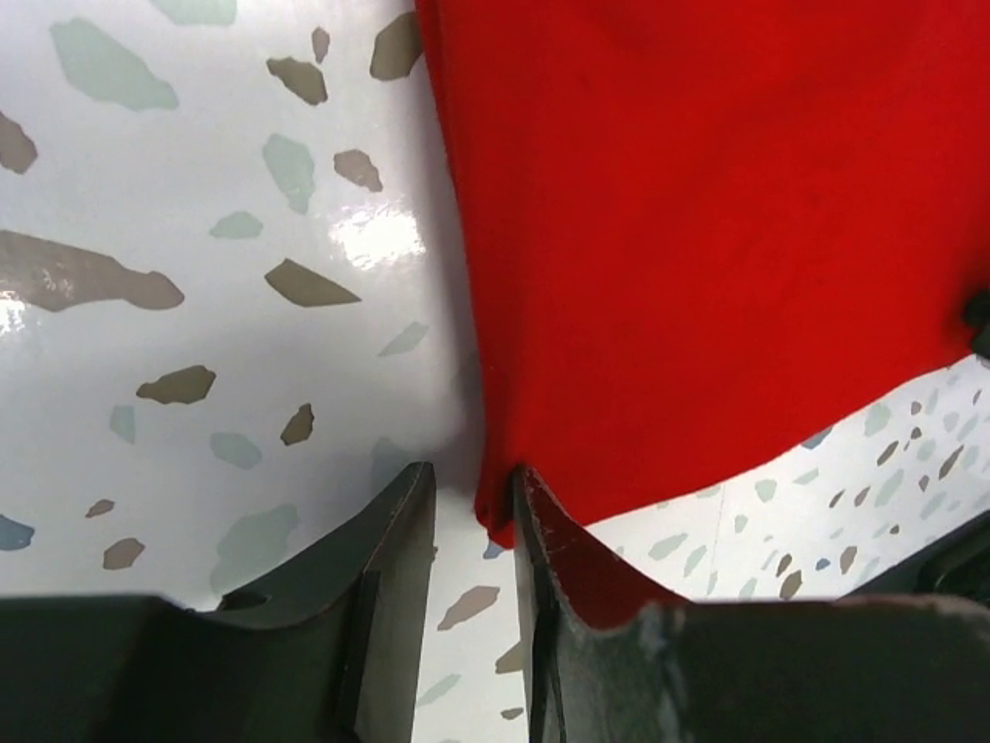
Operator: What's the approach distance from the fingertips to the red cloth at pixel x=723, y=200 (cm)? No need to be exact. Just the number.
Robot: 5
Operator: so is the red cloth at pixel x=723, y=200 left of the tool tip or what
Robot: No.
